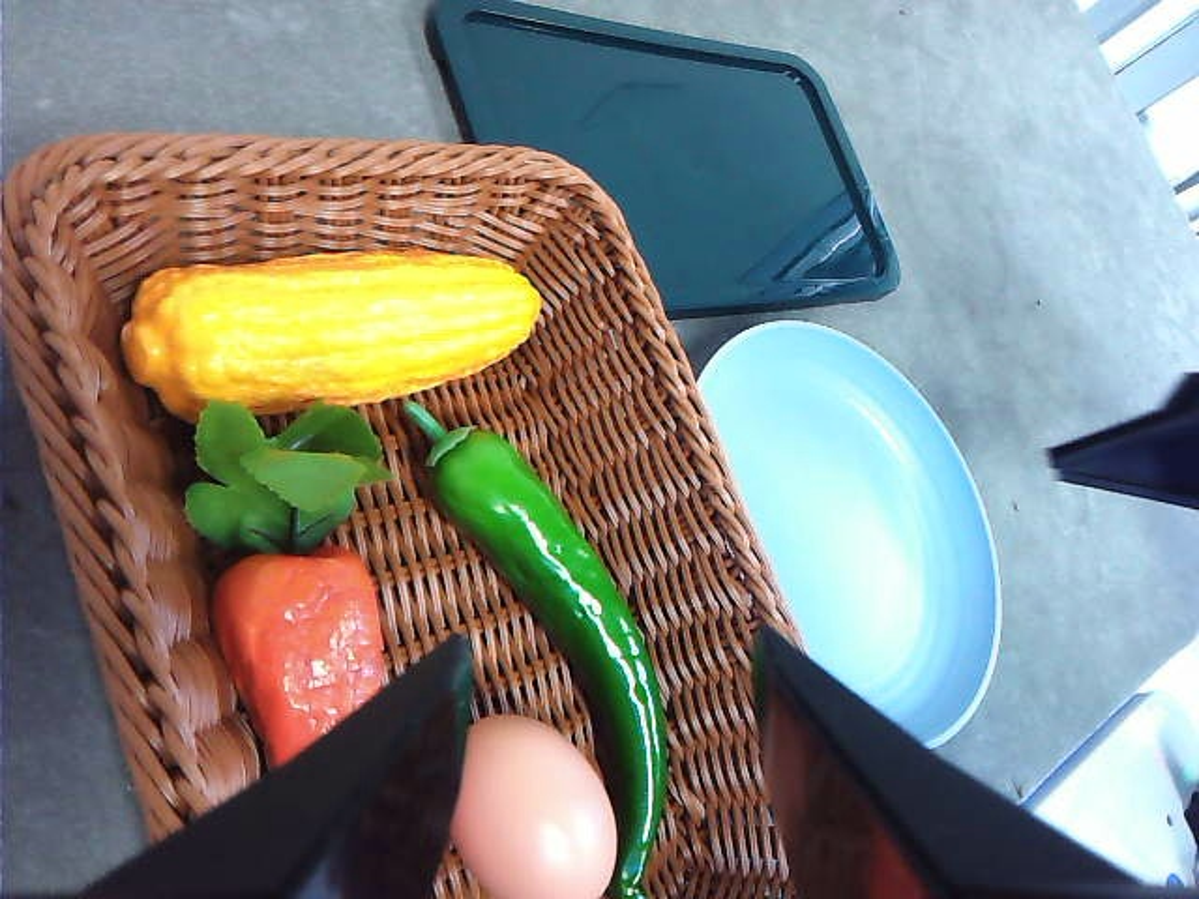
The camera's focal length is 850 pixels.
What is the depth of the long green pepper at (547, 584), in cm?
28.1
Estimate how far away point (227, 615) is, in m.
0.219
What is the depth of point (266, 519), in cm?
23.0
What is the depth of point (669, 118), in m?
0.450
